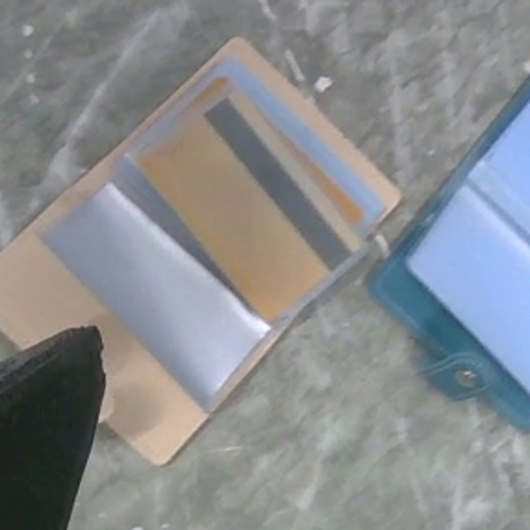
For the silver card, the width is 3.8 centimetres.
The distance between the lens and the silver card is 32.5 centimetres.
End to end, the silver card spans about 9.0 centimetres.
